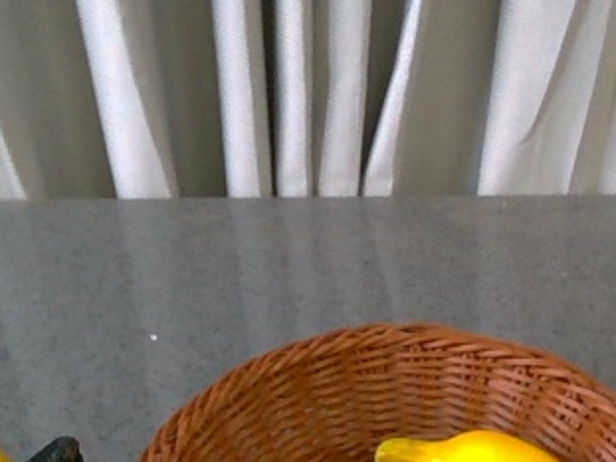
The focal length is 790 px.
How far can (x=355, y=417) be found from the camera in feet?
1.305

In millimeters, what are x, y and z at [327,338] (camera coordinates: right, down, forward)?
(10, 55, 399)

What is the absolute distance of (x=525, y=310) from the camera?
52.8cm

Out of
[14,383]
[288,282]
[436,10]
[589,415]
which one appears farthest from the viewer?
[436,10]

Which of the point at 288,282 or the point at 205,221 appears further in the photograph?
the point at 205,221

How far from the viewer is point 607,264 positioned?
57.5 centimetres

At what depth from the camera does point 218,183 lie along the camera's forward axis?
2.363 ft

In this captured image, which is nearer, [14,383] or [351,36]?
[14,383]

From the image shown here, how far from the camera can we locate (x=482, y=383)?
387mm

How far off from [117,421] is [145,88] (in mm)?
298

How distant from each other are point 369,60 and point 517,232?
0.589ft

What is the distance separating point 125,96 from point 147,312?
0.198m

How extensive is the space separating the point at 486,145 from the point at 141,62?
0.286m

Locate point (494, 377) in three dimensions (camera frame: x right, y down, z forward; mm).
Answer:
(93, 73, 384)

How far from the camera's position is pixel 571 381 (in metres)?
0.362

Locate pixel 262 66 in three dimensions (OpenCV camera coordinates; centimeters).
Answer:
(-3.5, -12.8, 63.3)

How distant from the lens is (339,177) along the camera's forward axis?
0.673 metres

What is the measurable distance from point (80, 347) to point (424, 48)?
1.116 ft

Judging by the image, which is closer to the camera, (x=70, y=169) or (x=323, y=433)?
(x=323, y=433)

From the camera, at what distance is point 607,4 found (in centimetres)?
57.1

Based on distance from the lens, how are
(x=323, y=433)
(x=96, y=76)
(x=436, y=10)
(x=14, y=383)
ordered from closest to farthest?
(x=323, y=433) → (x=14, y=383) → (x=436, y=10) → (x=96, y=76)

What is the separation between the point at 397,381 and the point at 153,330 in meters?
0.196

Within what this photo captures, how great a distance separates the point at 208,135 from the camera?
69.9 cm
